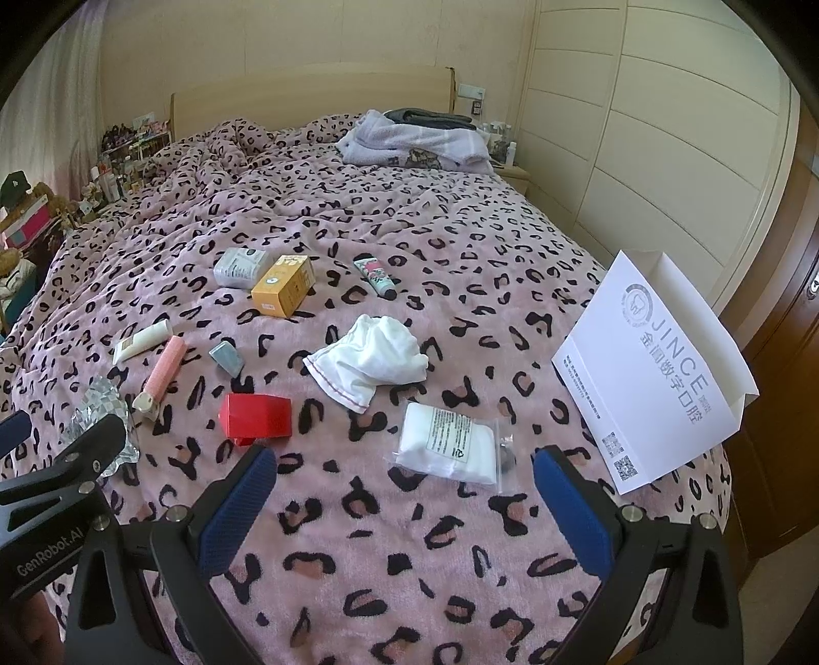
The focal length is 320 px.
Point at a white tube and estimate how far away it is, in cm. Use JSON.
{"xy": [152, 335], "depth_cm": 32.7}
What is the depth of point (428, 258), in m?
0.499
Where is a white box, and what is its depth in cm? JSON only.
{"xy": [661, 384], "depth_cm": 20.9}
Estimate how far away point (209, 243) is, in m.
0.473
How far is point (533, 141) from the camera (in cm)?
138.9
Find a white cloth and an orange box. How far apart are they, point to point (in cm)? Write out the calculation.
White cloth: at (379, 352), depth ≈ 30.4 cm
Orange box: at (280, 292), depth ≈ 35.4 cm
Difference in the image plane ≈ 14.4 cm
Depth difference = 35.4 - 30.4 = 5.0 cm
Total distance = √(difference in the image plane² + depth difference²) = √(14.4² + 5.0²) = 15.2 cm
